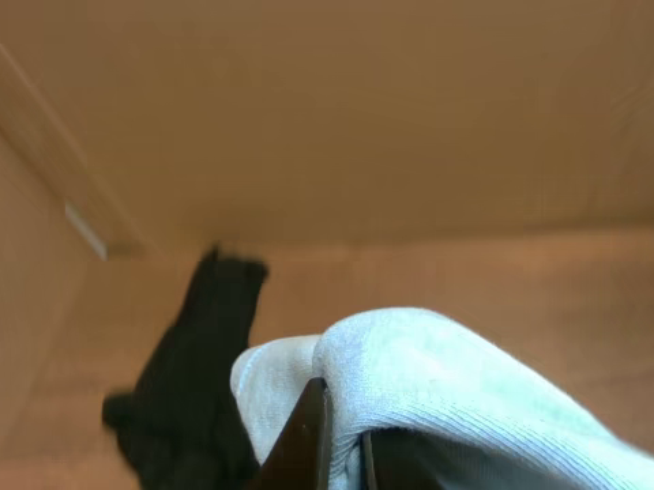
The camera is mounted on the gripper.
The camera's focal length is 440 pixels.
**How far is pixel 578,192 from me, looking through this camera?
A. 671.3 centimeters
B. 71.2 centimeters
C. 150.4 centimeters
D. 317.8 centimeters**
B.

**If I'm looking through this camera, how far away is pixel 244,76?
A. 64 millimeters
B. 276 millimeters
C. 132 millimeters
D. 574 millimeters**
D.

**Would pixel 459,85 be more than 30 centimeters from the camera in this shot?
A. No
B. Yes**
B.

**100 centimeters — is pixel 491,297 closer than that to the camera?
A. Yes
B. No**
A.

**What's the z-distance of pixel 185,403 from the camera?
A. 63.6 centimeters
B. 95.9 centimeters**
A.

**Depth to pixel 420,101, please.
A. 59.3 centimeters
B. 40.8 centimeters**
A.

